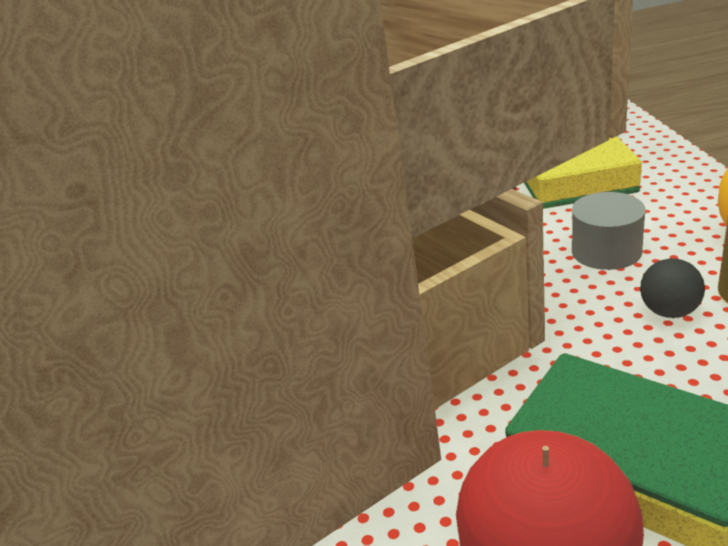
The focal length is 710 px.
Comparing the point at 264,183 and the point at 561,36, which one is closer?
the point at 264,183

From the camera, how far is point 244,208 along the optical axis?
272 millimetres

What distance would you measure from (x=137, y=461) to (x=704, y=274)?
0.410m

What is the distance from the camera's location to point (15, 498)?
0.265 meters

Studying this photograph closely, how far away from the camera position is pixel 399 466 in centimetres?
38.8

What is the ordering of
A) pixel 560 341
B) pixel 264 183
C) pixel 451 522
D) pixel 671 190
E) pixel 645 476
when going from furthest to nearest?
pixel 671 190
pixel 560 341
pixel 451 522
pixel 645 476
pixel 264 183

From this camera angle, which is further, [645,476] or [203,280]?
[645,476]

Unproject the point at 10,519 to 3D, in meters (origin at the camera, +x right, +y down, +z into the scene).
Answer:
(-0.132, 0.092, 0.267)

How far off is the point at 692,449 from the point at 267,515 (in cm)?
21.0

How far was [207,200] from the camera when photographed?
26.2 cm

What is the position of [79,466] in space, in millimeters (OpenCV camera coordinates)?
(-109, 74, 275)

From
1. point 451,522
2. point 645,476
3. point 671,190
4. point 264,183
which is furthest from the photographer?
point 671,190

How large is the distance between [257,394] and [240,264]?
6.4 centimetres

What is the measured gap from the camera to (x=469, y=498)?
1.019 ft

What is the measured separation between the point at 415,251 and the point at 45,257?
305mm

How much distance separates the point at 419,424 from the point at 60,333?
0.200 m

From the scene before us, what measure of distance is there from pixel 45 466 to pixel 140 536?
0.198ft

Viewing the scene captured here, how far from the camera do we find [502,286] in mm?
413

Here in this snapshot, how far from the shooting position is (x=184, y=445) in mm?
300

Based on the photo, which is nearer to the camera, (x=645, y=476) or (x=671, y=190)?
(x=645, y=476)

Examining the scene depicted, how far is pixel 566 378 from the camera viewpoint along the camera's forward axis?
0.403m

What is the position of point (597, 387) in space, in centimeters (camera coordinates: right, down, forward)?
(12.9, 6.3, 39.4)

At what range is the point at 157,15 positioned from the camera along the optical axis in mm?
227
